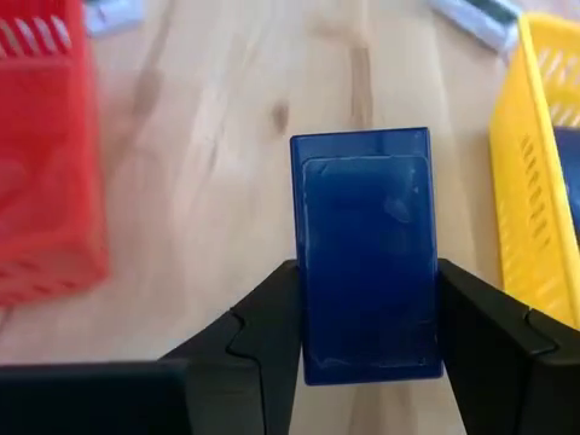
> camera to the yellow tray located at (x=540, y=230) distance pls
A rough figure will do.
About 13 centimeters
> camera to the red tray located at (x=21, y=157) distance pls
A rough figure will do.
About 16 centimeters
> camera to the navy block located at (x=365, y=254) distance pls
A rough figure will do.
About 9 centimeters
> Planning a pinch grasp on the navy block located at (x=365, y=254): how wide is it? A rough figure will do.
About 3 centimeters
